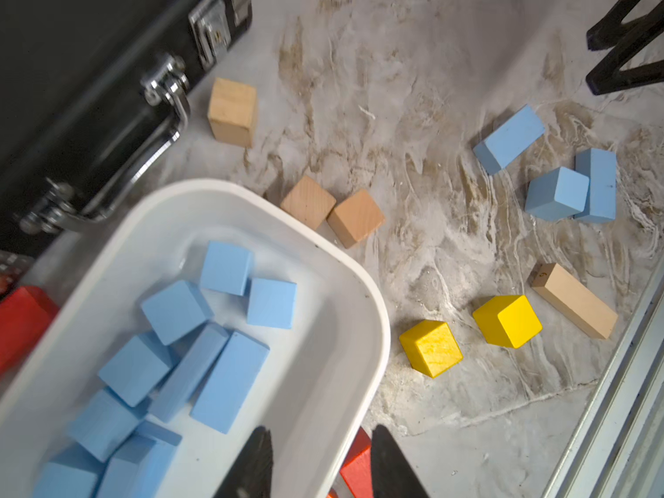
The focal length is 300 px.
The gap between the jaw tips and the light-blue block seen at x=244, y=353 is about 123 millimeters.
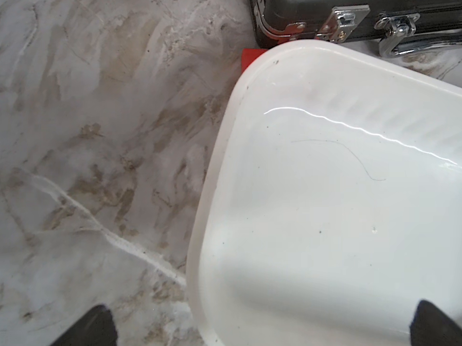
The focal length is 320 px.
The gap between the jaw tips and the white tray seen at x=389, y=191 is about 169 millimeters.
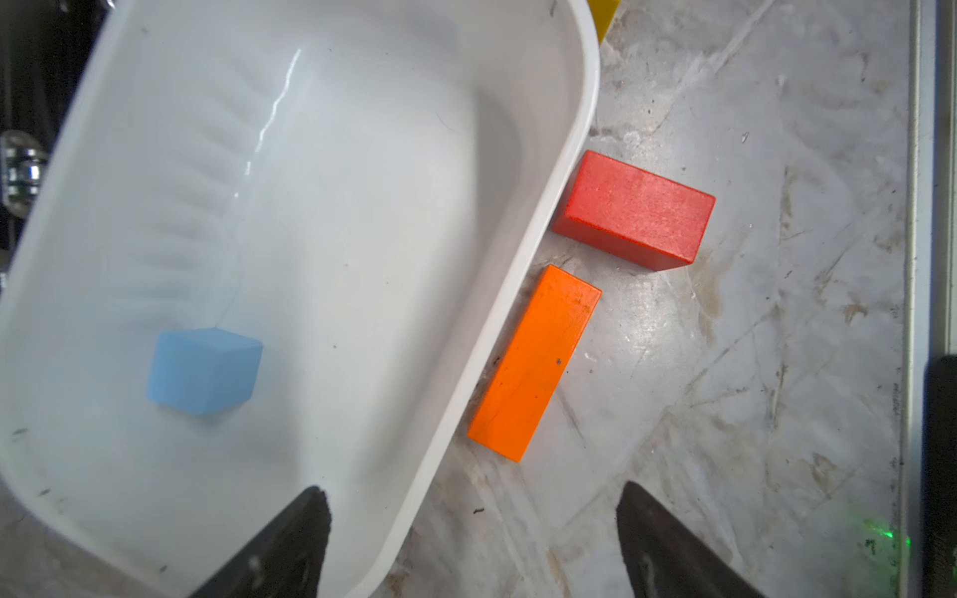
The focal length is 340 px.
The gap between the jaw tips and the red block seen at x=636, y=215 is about 124 millimeters.
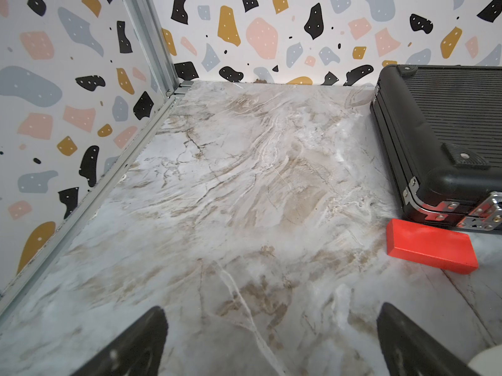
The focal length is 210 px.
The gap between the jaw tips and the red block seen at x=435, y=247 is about 150 millimeters.
